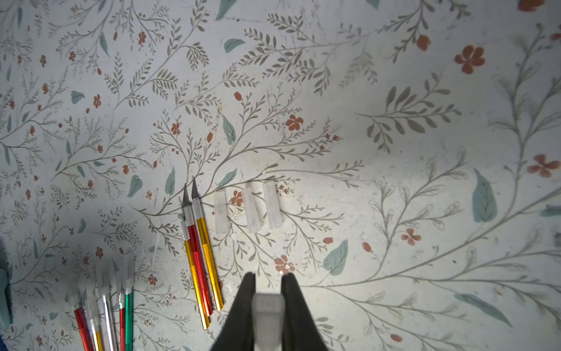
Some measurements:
In this image, the depth of the spot at pixel <185, 134> is roughly 22.2 cm.
Relative to the camera, the spot at pixel <80, 201> sits at a depth of 29.5 cm.
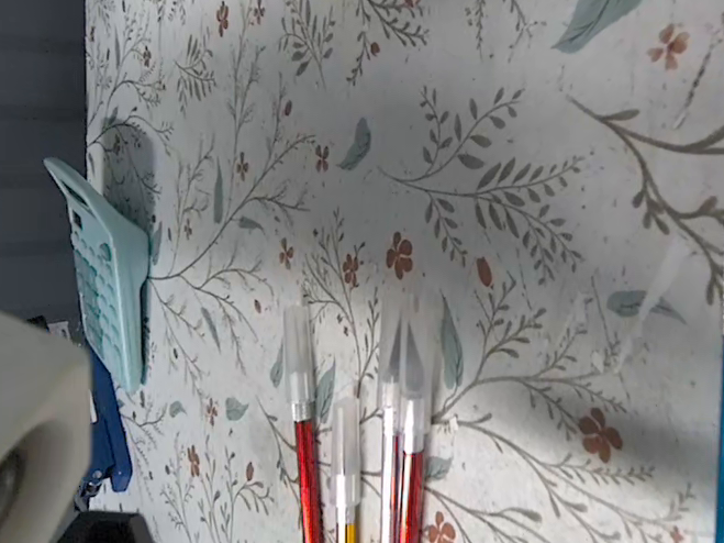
In this image, the depth of the spot at pixel <92, 309> is roughly 58.7 cm.
Relative to the camera, the spot at pixel <114, 375> sits at a depth of 57.3 cm.
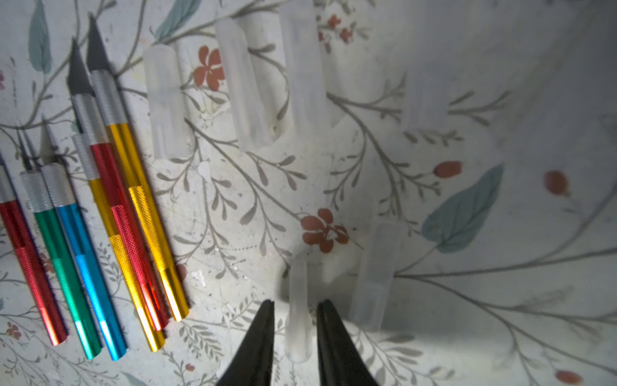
In this image, the depth of the spot at pixel <116, 305> is roughly 13.1 cm.
Relative to the camera, the spot at pixel <199, 166> sits at a depth of 9.6 cm.
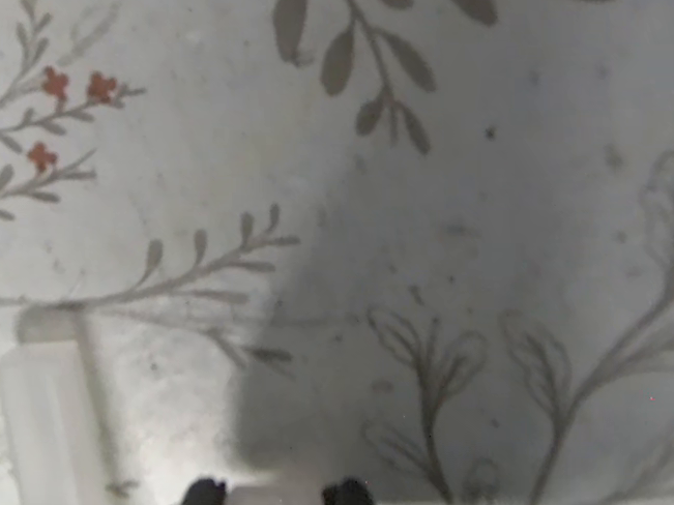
In this image, the depth of the spot at pixel <587, 164> is roughly 8.4 cm.
Relative to the camera, the spot at pixel <471, 23> sits at a depth of 7.9 cm.
